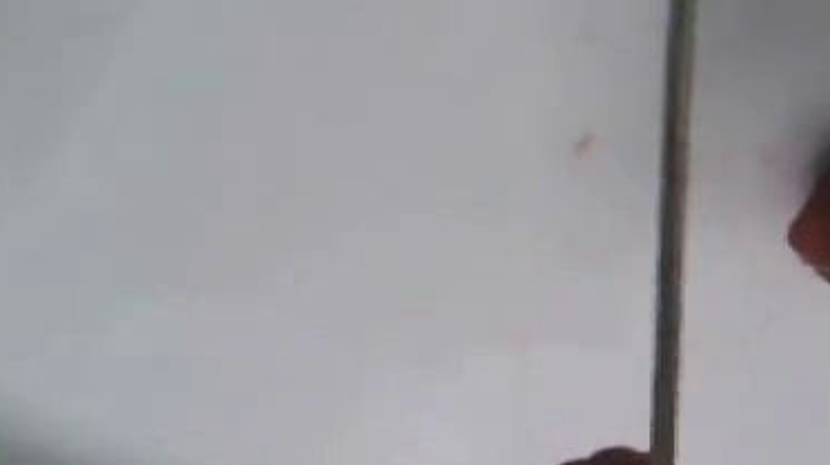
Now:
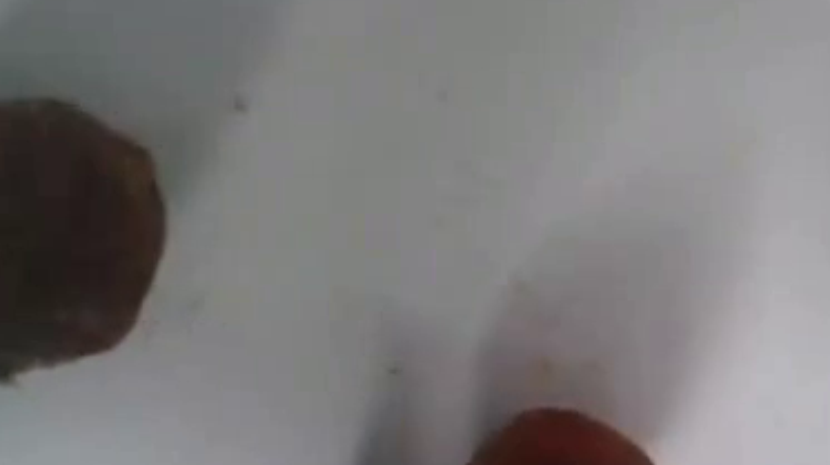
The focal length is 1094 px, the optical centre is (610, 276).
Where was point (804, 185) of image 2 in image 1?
out of view
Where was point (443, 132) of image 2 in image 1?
out of view
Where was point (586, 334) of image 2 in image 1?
out of view
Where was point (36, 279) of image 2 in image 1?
out of view
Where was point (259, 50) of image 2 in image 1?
out of view
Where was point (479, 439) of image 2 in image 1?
out of view
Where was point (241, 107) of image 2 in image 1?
out of view
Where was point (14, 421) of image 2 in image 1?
out of view
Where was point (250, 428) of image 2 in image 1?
out of view
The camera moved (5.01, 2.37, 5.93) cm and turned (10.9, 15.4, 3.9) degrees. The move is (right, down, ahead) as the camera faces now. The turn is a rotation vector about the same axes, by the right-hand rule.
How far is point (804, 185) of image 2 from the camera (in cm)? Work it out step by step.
Match in image 1: out of view, so can't triangulate
Estimated depth ≈ 14.8 cm
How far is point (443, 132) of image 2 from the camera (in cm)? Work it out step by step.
Match in image 1: out of view, so can't triangulate
Estimated depth ≈ 12.2 cm
